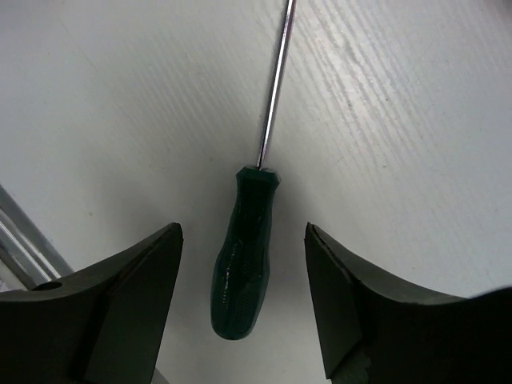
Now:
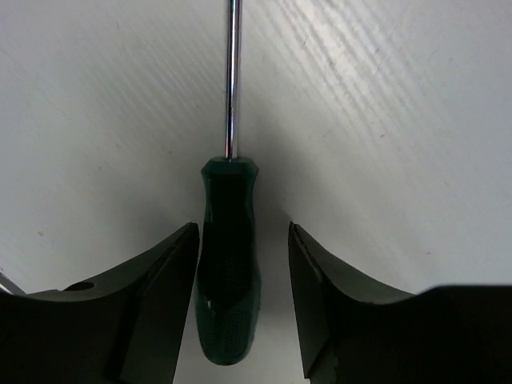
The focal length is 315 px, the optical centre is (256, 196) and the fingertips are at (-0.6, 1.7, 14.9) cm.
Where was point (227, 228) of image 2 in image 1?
[252, 224]
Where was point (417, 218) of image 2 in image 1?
[406, 237]
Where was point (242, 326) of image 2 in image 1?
[250, 306]
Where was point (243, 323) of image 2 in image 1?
[251, 304]
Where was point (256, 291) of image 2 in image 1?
[265, 279]
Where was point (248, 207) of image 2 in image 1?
[269, 209]
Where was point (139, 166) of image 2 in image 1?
[183, 167]
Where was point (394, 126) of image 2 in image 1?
[394, 159]
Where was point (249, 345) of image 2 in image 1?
[253, 323]
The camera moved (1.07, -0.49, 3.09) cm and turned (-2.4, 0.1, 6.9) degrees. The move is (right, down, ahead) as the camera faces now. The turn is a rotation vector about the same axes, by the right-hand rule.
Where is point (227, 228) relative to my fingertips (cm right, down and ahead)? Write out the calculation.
In image 1: (252, 224)
Lens distortion: small
Without the rotation = (252, 224) rotated by (2.4, -0.1, -6.9) degrees = (254, 211)
Shift in x = 254 - 227 = 27 px
Pixels from centre = 254 - 256 = -2 px
Depth = (focal length * move right - pixels from centre * move ahead) / shift = (315 * 1.07 - (-2) * 3.09) / 27 = (337.05 - (-6.18)) / 27 = 343.23 / 27 = 12.7 cm
Right of the camera = (x - centre x) * depth / focal length = (227 - 256) * 12.7 / 315 = -1.2 cm
Down from the camera = (y - centre y) * depth / focal length = (228 - 196) * 12.7 / 315 = 1.3 cm
From the fingertips = (right, down, depth) - fingertips = (-1.2, 1.3, 12.7) - (-0.6, 1.7, 14.9) = (-0.6, -0.4, -2.2) cm
Would closing now pinch that exact spot? no
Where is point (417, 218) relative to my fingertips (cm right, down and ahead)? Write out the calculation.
In image 1: (406, 237)
Lens distortion: small
Without the rotation = (406, 237) rotated by (2.4, -0.1, -6.9) degrees = (408, 205)
Shift in y = 205 - 218 = -13 px
Pixels from centre = 205 - 196 = 9 px
Depth = (focal length * move down - pixels from centre * move ahead) / shift = (315 * (-0.49) - 9 * 3.09) / (-13) = (-154.35 - 27.81) / (-13) = -182.16 / (-13) = 14.0 cm
Right of the camera = (x - centre x) * depth / focal length = (417 - 256) * 14.0 / 315 = 7.2 cm
Down from the camera = (y - centre y) * depth / focal length = (218 - 196) * 14.0 / 315 = 1.0 cm
From the fingertips = (right, down, depth) - fingertips = (7.2, 1.0, 14.0) - (-0.6, 1.7, 14.9) = (7.8, -0.7, -0.9) cm
Would closing now pinch that exact spot? no
